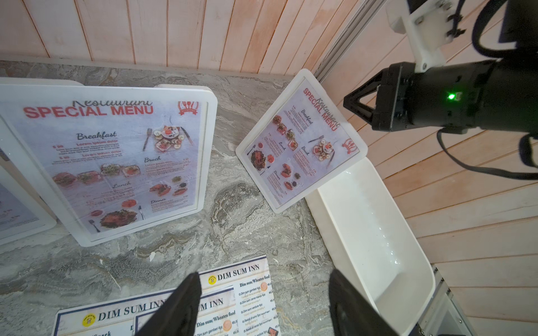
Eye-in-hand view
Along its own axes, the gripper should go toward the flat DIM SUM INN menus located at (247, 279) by 1.1 inches to the left and 8.7 inches down.
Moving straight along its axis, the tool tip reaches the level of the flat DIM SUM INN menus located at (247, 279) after 6.1 inches.
